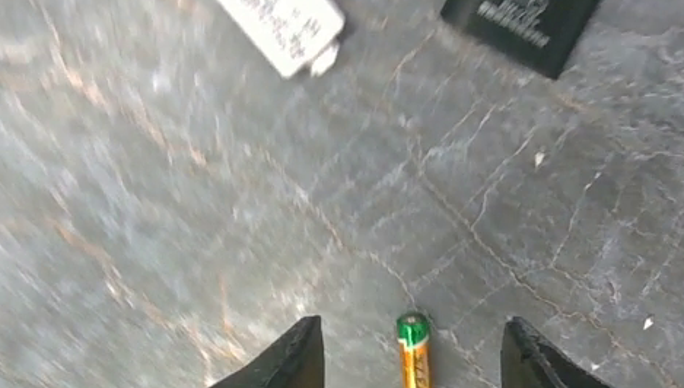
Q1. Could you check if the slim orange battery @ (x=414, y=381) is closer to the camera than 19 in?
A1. yes

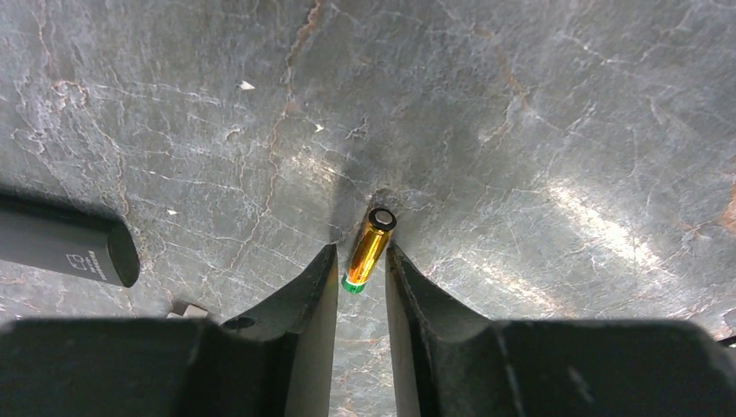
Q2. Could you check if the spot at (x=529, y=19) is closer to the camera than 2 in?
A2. no

